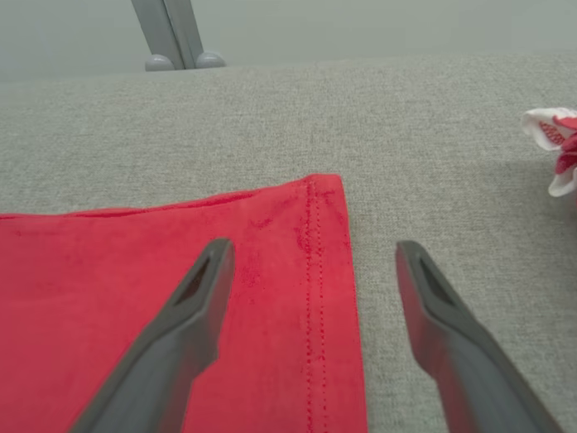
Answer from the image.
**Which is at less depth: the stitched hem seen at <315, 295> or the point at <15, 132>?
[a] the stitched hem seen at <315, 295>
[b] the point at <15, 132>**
a

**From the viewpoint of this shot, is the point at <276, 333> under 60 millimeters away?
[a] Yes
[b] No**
b

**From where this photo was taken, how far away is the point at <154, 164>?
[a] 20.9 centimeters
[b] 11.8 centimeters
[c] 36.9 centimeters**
a

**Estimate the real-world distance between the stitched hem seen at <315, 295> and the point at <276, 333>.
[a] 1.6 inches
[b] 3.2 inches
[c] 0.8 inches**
c

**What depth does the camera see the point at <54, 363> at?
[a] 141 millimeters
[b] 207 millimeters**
a

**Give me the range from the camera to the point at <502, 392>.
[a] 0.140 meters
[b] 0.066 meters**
b

